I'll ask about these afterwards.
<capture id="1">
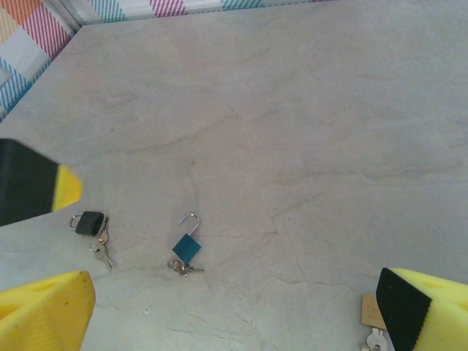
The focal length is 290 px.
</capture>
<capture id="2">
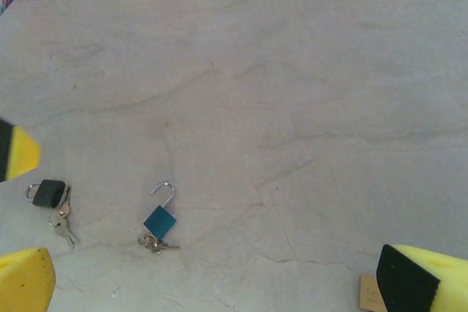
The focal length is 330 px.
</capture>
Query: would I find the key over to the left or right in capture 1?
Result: Left.
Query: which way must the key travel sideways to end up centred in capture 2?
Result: Right.
